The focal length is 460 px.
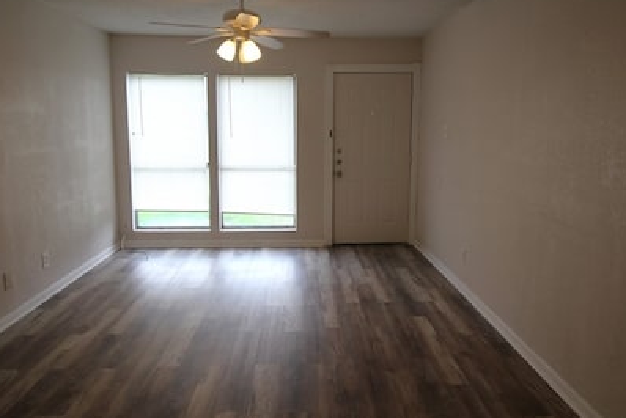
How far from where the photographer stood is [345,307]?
3739mm

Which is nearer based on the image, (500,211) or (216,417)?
(216,417)

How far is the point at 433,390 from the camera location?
102 inches

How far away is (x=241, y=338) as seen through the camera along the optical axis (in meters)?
3.19

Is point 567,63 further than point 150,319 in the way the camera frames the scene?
No

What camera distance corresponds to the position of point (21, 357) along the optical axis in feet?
9.58

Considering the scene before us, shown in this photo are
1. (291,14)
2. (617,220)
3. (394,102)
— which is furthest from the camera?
(394,102)

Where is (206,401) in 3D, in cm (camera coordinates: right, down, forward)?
(-56, 100, 248)

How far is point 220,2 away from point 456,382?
3.17 metres

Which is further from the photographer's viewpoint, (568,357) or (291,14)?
(291,14)

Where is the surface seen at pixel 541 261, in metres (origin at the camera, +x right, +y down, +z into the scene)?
(1.34, 0.30, 2.75)

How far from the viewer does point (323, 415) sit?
237cm

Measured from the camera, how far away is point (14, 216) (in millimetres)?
3400

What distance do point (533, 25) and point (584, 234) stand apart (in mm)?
1296

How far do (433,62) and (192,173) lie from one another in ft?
9.74

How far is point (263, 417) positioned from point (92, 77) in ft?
12.7

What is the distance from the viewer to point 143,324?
11.2 feet

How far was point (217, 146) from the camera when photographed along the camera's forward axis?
5.36m

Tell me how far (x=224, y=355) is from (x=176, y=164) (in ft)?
9.87

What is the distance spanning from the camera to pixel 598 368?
2.26 m

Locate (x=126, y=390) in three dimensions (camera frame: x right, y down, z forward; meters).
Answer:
(-1.02, 0.98, 2.58)

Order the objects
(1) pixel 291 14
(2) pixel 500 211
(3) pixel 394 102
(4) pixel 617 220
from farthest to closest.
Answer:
(3) pixel 394 102
(1) pixel 291 14
(2) pixel 500 211
(4) pixel 617 220

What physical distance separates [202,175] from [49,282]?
2039 millimetres
